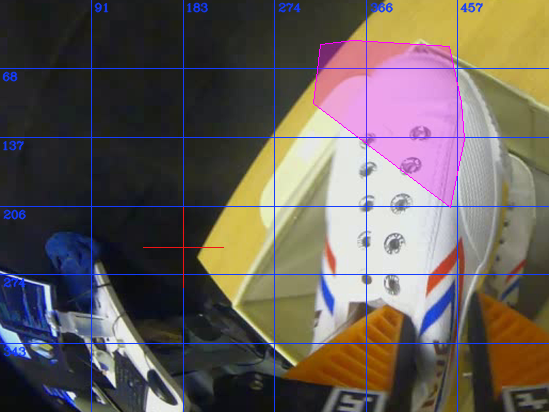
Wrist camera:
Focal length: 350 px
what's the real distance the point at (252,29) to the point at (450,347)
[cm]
85.4
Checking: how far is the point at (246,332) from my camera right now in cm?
82.0
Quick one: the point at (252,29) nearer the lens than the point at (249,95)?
yes
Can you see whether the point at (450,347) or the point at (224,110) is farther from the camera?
point at (224,110)
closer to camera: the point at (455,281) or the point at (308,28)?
point at (455,281)
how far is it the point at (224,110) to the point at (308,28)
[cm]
32.7
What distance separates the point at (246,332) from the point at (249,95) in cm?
67.3
